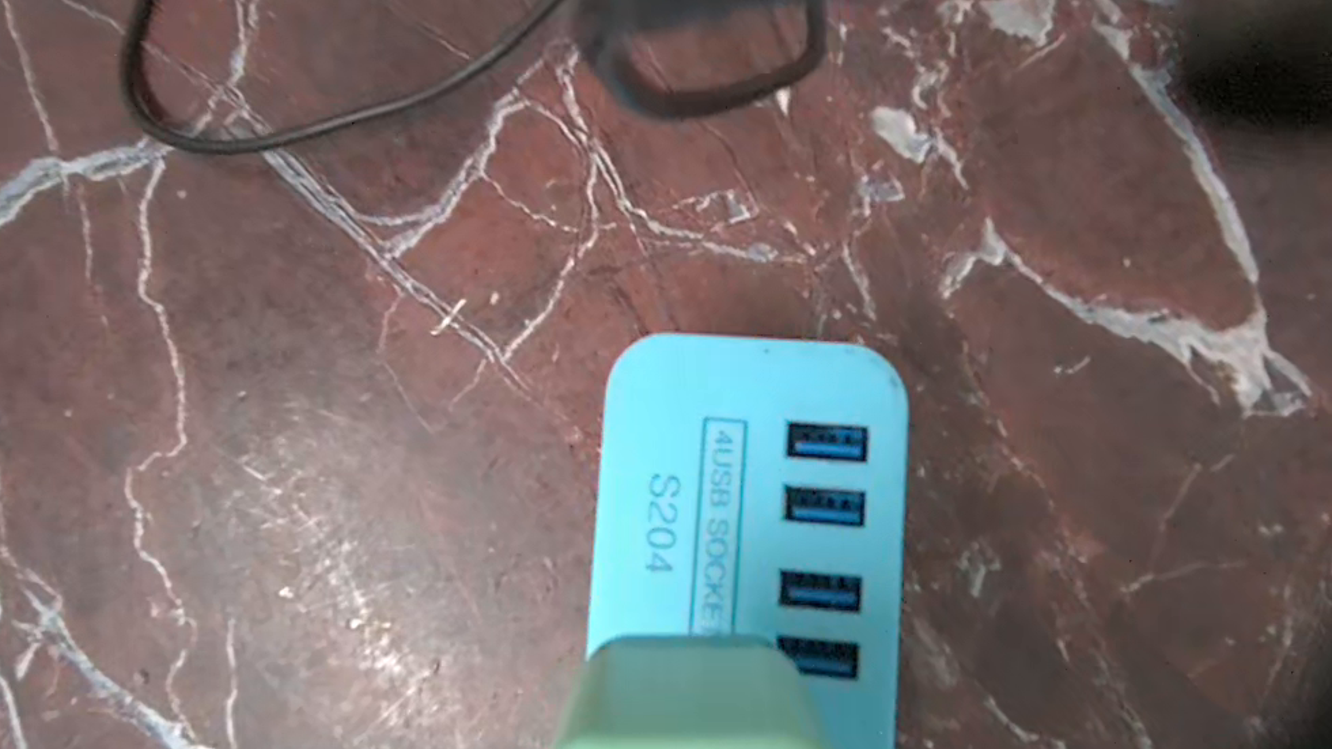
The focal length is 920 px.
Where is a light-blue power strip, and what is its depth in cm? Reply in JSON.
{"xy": [749, 431], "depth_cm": 14.8}
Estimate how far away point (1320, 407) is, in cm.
16.6
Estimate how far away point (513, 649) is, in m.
0.18
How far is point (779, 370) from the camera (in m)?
0.15
